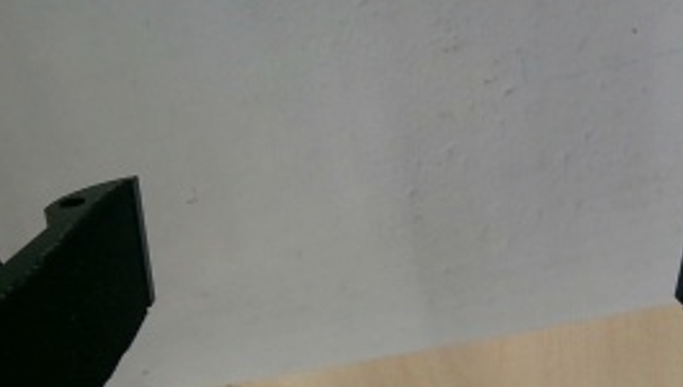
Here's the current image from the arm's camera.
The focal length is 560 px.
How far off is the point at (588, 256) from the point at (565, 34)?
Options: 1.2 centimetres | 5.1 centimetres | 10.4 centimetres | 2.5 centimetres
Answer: 10.4 centimetres
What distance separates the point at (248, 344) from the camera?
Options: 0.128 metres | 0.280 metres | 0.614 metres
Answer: 0.280 metres
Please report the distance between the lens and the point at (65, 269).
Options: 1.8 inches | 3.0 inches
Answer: 3.0 inches
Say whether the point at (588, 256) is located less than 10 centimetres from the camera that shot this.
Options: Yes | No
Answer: No
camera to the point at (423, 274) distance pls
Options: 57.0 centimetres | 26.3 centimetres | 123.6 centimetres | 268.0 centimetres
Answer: 26.3 centimetres
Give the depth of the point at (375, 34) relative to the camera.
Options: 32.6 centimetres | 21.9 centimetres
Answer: 21.9 centimetres
